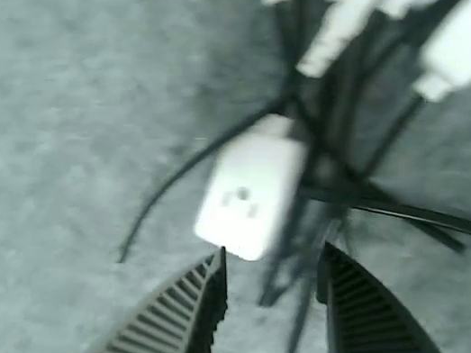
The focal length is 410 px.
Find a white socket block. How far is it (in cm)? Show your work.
Pixel: (249, 201)
Opposite edges: (229, 249), (277, 115)
Apparent size = sqrt((277 - 229)^2 + (249 - 115)^2) = 142 px
Real size ≈ 5.7 cm
Depth = focal length * real size / apparent size = 410 * 5.7 / 142 = 16.5 cm
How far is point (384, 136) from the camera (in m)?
0.167
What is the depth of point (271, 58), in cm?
17.2
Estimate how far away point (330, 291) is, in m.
0.106
